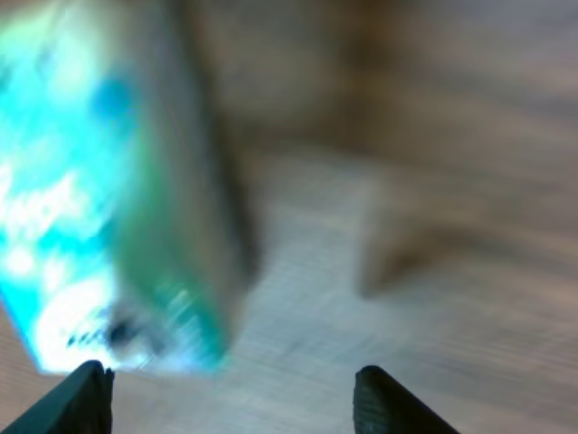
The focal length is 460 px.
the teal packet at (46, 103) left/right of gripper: left
